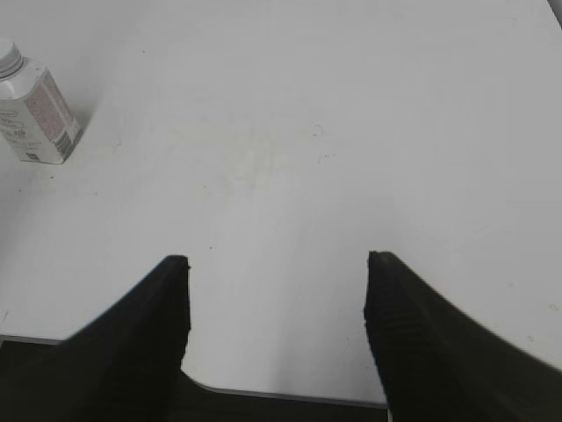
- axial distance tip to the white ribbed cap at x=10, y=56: 11.3 inches
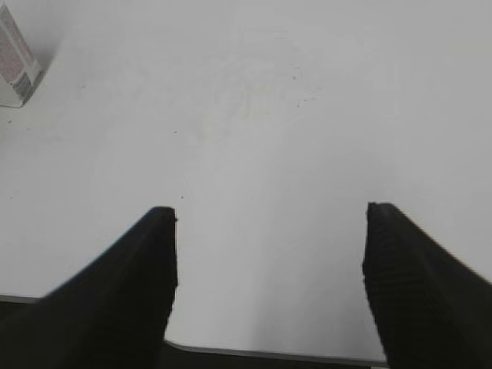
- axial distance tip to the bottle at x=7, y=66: 11.6 inches
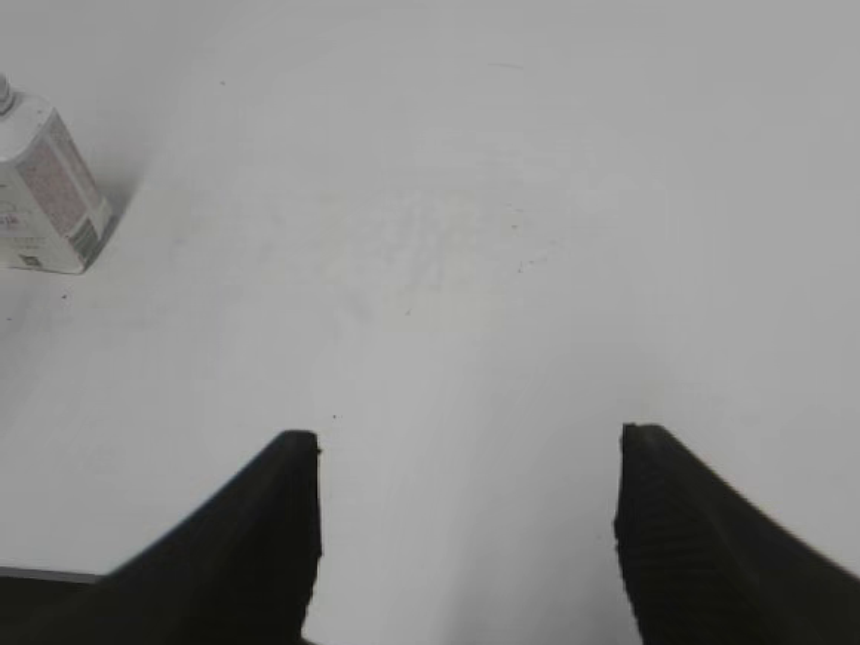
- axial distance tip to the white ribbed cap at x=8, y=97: 11.4 inches
